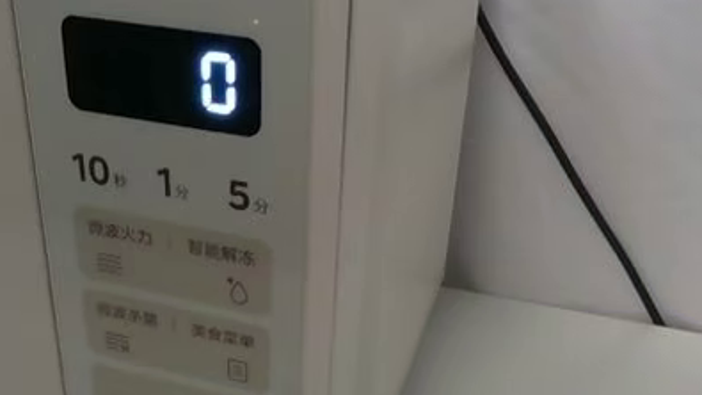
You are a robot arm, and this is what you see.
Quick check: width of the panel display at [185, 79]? 0.9 inches
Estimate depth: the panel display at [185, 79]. 6.6 inches
